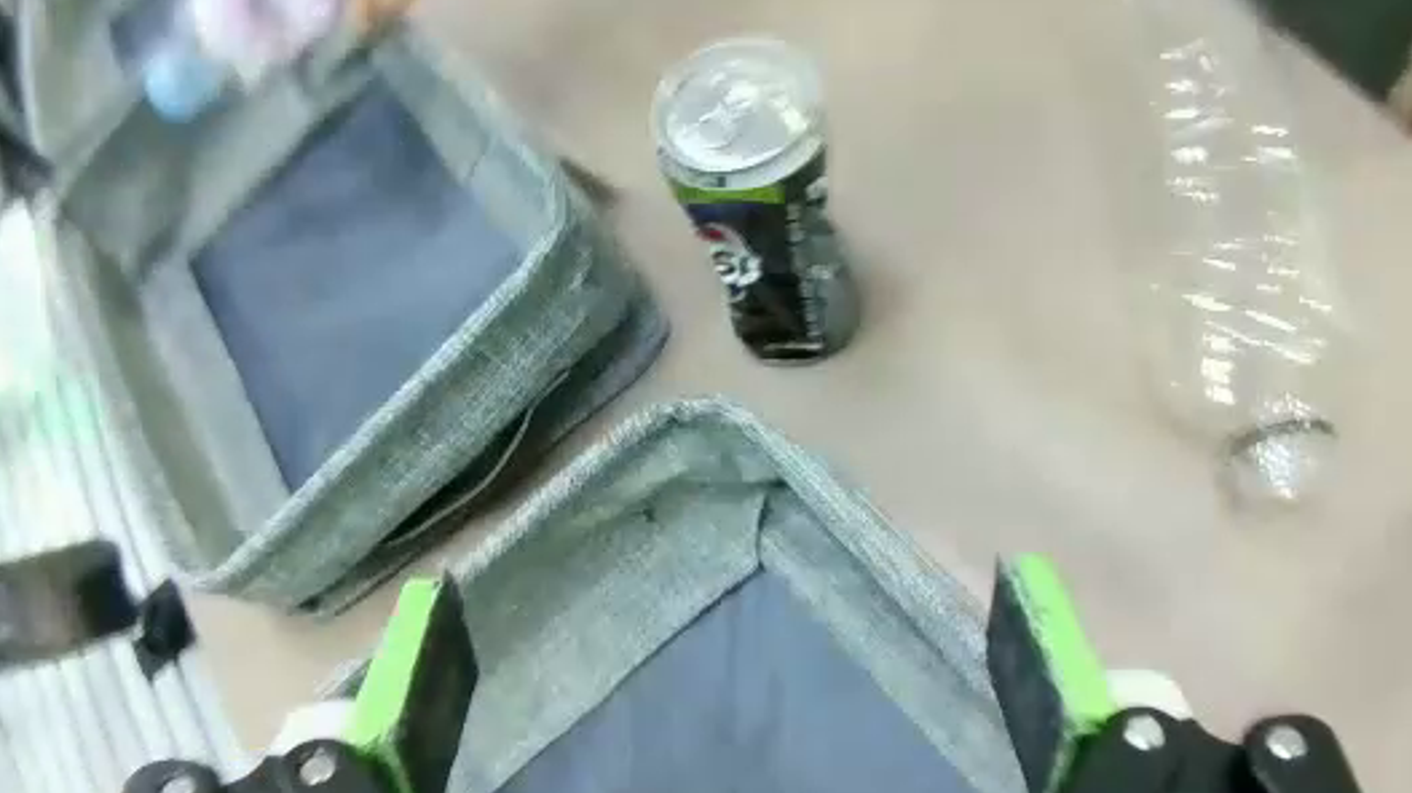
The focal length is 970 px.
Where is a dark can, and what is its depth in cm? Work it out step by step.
Pixel: (751, 204)
Endpoints: (686, 215), (826, 190)
Size in pixels = sqrt((826 - 686)^2 + (215 - 190)^2) = 142 px
Physical size: about 4.7 cm
Depth = focal length * physical size / size in pixels = 970 * 4.7 / 142 = 32.1 cm
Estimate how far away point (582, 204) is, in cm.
35.8
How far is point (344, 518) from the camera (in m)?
0.352
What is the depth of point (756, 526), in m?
0.355
